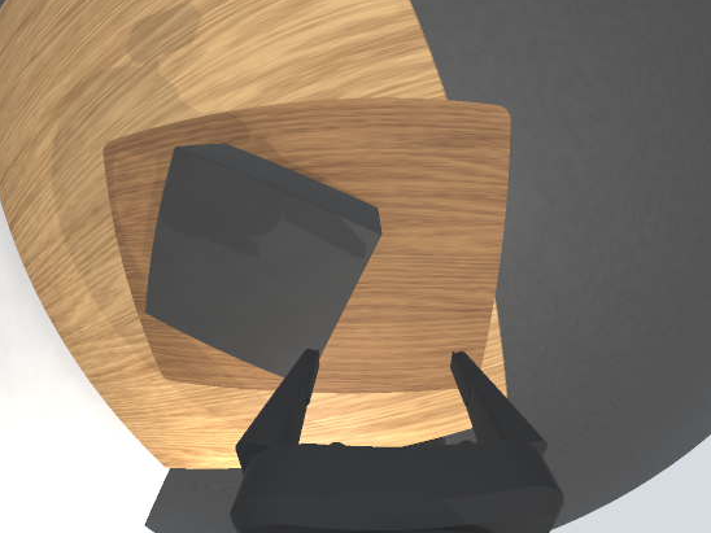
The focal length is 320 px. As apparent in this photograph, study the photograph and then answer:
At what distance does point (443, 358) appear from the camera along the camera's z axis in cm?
38.2

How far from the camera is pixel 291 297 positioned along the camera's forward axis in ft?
0.810

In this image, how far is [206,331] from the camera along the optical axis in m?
0.263

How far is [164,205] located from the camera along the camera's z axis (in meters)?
0.222

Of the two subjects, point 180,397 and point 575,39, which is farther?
point 575,39

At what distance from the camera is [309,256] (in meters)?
0.234

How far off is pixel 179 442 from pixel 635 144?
191.2 cm

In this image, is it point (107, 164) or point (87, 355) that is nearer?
point (107, 164)

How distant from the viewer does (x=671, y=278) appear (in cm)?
120.5

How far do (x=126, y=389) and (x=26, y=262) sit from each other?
307 millimetres

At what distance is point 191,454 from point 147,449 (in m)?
0.135

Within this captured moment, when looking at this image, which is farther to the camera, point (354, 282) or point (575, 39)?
point (575, 39)

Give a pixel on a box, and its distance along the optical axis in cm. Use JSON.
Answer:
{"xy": [254, 254], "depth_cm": 23.5}

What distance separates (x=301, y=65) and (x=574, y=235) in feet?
4.419

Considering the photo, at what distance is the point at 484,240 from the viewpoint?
323 millimetres

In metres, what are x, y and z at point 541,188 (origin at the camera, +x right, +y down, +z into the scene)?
(0.741, -0.317, 1.101)

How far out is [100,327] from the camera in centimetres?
39.7

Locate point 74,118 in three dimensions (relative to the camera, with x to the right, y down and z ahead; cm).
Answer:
(-38.0, -20.0, 27.9)
